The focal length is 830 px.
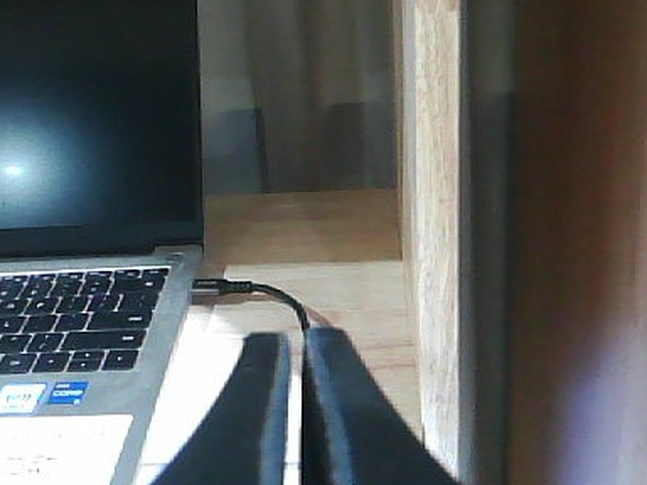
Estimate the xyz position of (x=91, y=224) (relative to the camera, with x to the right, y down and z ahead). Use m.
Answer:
(-0.172, -0.013, 0.618)

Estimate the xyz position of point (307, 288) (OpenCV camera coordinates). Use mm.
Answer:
(-10, 31, 553)

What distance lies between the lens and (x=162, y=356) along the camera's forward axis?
0.470 meters

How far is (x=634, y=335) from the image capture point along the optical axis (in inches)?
20.82

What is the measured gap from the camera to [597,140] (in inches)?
22.19

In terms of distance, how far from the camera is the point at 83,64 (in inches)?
24.30

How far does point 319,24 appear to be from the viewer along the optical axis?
0.755 metres

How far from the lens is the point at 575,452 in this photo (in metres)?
0.673

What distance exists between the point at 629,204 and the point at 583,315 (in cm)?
13.7

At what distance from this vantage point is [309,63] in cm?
77.2

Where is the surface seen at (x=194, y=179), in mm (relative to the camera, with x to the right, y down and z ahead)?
(-94, -46, 609)

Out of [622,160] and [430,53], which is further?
[622,160]

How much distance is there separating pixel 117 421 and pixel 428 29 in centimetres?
24.0

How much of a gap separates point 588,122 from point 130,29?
0.337 metres

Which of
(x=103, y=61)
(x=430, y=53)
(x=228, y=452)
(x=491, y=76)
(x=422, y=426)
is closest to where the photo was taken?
(x=228, y=452)

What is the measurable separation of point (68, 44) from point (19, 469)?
34.6 cm

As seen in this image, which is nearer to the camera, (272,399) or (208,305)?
(272,399)

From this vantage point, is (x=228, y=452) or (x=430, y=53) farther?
(x=430, y=53)

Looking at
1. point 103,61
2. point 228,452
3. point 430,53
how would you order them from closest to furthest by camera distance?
point 228,452 < point 430,53 < point 103,61

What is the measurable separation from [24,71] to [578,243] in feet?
1.422

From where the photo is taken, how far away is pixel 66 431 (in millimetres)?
410

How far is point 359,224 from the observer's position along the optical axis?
0.651 meters

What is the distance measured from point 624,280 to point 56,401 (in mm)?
345
